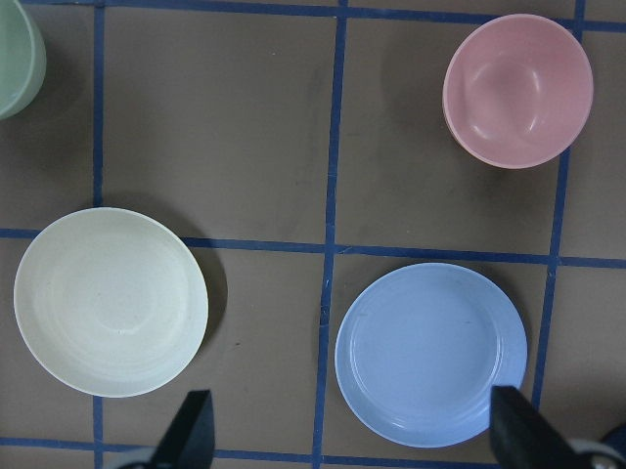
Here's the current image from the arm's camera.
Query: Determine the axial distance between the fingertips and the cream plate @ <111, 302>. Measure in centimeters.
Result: Approximately 31.7 centimeters.
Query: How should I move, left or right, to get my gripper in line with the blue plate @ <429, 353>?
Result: Confirmed: right.
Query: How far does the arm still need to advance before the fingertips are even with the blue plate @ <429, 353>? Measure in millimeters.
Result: Estimated 322 millimeters.
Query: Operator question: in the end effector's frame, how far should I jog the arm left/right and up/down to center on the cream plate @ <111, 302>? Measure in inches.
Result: It's 9.1 inches left and 1.8 inches down.
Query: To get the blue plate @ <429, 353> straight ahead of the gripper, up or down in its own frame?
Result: Move down.
